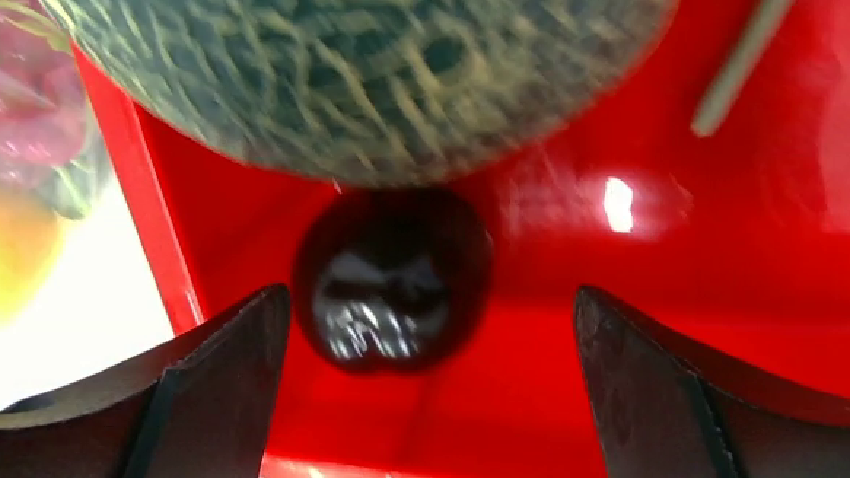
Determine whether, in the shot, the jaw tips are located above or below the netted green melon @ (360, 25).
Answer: The jaw tips appear below the netted green melon @ (360, 25) in the shot.
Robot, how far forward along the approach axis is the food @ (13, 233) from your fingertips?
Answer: 5 cm.
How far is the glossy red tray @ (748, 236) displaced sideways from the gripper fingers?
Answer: 10 cm right, approximately.
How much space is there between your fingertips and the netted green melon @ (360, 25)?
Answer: 10 cm away.
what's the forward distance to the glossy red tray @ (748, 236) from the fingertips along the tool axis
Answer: The glossy red tray @ (748, 236): 3 cm.
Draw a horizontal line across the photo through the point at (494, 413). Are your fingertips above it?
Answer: Yes.
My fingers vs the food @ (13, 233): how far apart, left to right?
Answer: Roughly 16 cm left for the food @ (13, 233).
